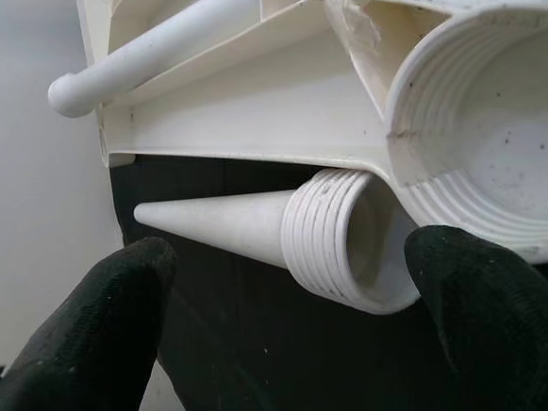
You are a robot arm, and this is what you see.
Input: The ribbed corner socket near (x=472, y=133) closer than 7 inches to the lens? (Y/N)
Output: Y.
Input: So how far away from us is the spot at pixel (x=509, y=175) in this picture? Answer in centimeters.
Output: Maybe 10.8 centimeters.
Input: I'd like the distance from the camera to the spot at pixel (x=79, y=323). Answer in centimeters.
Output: 6.3 centimeters.
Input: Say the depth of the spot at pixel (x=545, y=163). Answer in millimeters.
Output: Its depth is about 102 millimeters.
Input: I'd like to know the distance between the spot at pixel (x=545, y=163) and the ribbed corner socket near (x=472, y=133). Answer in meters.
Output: That's roughly 0.020 meters.
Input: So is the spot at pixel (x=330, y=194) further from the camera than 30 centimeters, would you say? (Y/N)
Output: N.
